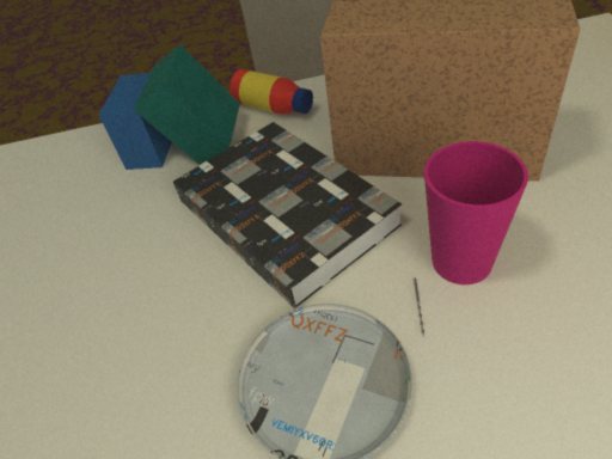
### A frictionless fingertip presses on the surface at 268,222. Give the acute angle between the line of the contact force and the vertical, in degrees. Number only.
0

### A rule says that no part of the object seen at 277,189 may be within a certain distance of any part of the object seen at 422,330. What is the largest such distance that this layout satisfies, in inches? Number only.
2.0

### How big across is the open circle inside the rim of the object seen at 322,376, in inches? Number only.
5.2

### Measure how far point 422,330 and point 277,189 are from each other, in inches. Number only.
7.9

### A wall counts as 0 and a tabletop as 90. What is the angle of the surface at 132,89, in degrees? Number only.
90

